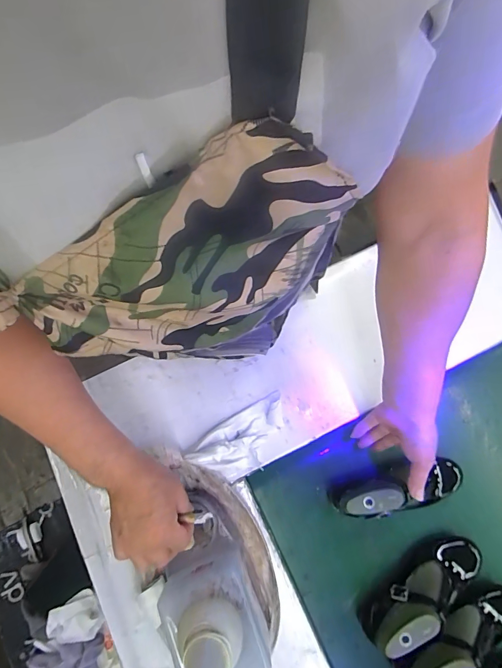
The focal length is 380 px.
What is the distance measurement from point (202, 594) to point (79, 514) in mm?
236

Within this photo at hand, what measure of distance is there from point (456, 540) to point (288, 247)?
23.41 inches

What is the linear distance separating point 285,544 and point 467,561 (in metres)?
0.277

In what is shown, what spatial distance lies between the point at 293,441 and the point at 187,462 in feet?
0.542

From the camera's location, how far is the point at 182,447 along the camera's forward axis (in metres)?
0.585

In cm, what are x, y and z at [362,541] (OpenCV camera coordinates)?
(18.6, 34.6, 62.9)

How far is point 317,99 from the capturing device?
156 millimetres

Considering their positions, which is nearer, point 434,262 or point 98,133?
point 98,133

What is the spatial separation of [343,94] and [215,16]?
57mm

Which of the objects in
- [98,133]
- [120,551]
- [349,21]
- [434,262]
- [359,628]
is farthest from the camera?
[359,628]

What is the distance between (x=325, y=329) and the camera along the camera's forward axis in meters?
0.623

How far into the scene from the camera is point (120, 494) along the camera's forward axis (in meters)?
0.416

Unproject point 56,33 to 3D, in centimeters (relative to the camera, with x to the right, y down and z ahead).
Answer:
(-6.4, -9.8, 12.2)

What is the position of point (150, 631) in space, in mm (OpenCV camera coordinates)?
(-139, 411, 518)

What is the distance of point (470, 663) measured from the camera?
1.663 ft

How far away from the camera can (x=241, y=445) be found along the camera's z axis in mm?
570

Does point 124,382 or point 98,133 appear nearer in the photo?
point 98,133

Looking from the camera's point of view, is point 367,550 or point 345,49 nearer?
point 345,49

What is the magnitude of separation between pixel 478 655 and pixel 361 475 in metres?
0.261

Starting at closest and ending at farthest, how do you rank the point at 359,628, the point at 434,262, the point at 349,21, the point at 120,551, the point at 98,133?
the point at 349,21, the point at 98,133, the point at 434,262, the point at 120,551, the point at 359,628

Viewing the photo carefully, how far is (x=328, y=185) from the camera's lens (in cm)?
21.0

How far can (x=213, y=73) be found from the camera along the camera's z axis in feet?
0.472

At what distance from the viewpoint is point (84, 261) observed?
8.21 inches
